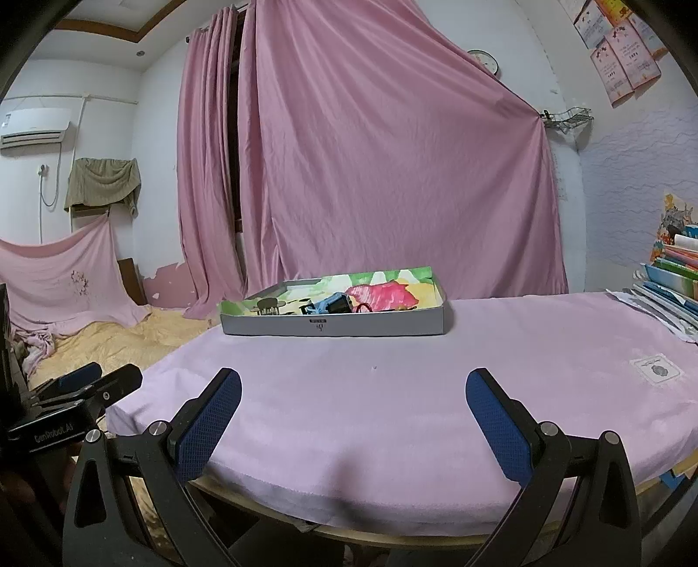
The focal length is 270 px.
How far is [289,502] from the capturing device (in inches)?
5.15

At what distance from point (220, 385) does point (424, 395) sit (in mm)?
174

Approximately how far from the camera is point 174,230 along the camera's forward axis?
1708mm

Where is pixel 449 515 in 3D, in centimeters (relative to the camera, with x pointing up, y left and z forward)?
(-12.1, -5.4, 10.1)

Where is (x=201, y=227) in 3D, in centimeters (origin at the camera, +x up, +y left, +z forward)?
(46.5, 103.5, 161.0)

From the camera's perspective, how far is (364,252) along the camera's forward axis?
1.19 metres

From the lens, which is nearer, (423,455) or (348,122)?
(423,455)

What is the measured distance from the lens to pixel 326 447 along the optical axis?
165 mm

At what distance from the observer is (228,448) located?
0.533ft

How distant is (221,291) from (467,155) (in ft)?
5.49

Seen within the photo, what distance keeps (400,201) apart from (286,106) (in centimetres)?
77.1

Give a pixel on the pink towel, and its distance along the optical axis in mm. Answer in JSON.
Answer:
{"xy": [384, 296], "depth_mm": 510}

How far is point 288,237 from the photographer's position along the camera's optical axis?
119.5 cm

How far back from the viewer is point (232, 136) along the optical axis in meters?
1.35

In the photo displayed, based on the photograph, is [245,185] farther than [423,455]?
Yes

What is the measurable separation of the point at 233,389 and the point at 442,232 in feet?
3.75

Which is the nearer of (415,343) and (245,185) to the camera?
(415,343)

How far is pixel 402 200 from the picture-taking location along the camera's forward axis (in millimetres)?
1123
